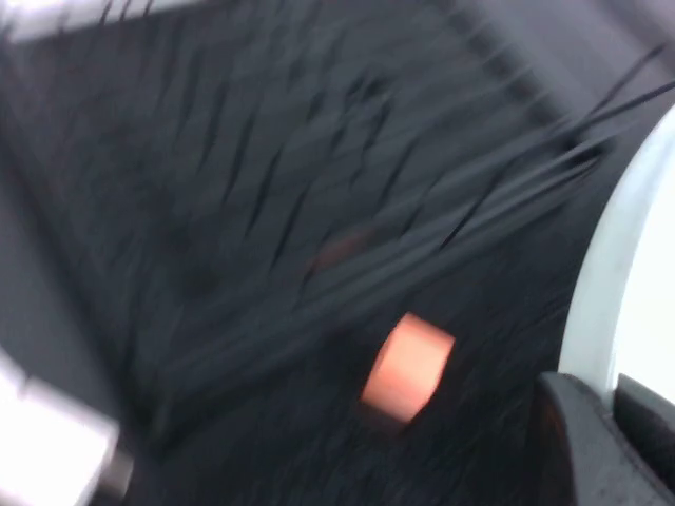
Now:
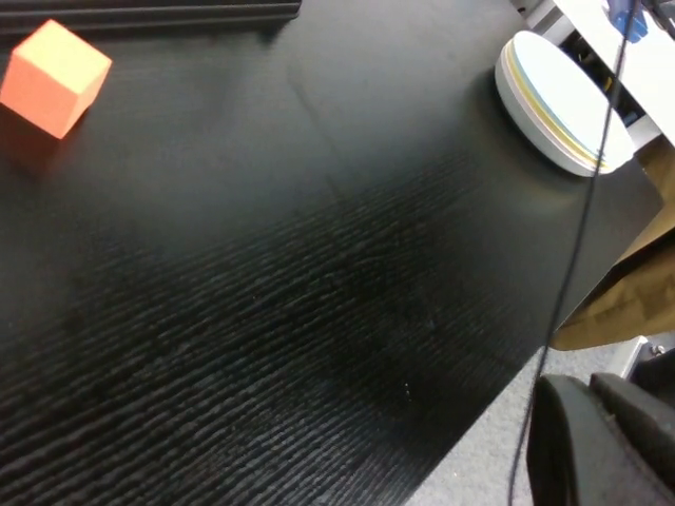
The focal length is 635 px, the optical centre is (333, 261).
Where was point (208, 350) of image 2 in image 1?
out of view
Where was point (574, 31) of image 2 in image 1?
out of view
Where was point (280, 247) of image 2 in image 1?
hidden
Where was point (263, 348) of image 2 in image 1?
out of view
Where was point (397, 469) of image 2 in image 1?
out of view
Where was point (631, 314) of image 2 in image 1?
out of view
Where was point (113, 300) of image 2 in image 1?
out of view
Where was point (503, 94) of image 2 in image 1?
out of view
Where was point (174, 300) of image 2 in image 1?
out of view
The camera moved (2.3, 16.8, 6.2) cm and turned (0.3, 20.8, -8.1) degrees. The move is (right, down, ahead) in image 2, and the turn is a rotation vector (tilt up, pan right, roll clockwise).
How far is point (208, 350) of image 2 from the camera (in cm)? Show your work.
Same point in image 1: out of view, so can't triangulate
Depth by eye ~ 31.6 cm
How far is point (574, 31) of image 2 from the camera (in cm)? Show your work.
Same point in image 1: out of view, so can't triangulate
Depth by eye ~ 109.6 cm
